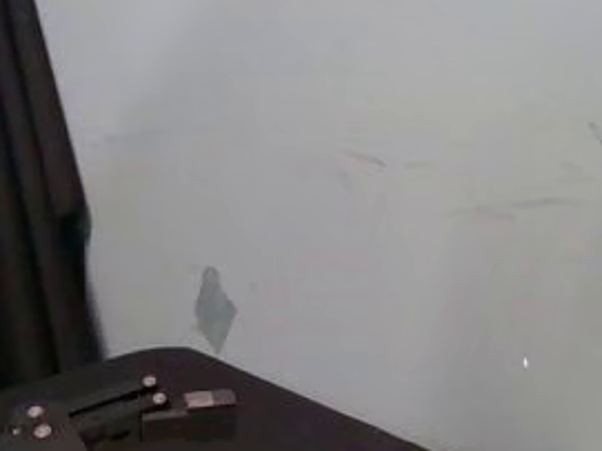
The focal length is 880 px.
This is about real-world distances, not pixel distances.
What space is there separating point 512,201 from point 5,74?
0.534m

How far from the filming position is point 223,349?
2.350 feet

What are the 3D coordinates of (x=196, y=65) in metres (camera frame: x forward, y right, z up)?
(0.655, -0.074, 0.113)

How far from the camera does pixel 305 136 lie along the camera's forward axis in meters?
0.576

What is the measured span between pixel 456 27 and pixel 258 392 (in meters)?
0.318

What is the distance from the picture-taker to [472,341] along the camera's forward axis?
0.493 meters

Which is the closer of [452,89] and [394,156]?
[452,89]

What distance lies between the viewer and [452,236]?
49.1 centimetres

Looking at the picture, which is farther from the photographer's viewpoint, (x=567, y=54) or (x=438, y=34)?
(x=438, y=34)

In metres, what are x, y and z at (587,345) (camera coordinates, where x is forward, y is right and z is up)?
(0.430, 0.145, -0.060)

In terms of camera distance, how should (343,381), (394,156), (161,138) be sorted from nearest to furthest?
(394,156)
(343,381)
(161,138)

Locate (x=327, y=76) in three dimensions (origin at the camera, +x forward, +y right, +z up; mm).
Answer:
(547, 17, 89)

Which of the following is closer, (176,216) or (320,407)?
(320,407)

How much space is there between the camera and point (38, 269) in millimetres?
847

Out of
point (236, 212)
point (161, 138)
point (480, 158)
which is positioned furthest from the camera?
point (161, 138)

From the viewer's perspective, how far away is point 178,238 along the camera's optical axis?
0.732 meters

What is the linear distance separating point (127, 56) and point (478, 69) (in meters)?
0.362

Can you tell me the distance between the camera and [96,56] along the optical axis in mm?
772

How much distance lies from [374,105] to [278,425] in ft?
0.744

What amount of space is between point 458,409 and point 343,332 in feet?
0.348

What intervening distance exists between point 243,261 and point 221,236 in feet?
0.102

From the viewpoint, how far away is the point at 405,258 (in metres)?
0.524

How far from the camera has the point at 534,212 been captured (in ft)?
1.449
